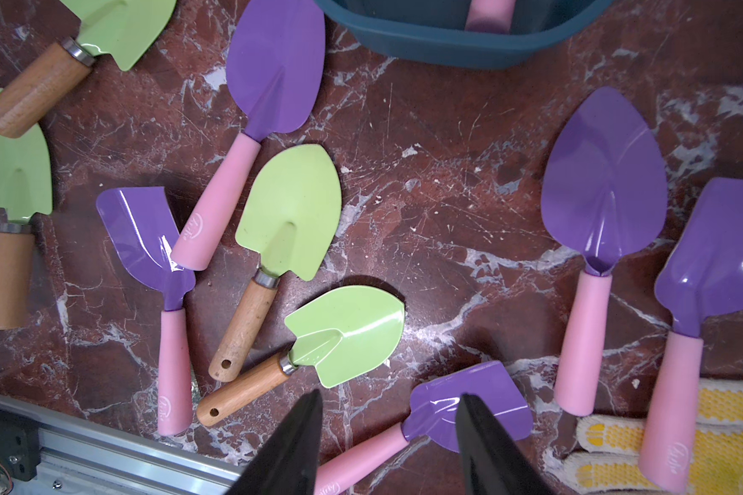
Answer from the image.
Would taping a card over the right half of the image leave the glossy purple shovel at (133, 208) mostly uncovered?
yes
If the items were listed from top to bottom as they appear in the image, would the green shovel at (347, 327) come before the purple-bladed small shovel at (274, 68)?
no
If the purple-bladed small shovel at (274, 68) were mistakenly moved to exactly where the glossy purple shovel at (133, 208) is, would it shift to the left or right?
left
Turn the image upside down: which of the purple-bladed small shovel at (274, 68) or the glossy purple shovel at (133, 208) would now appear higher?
the glossy purple shovel
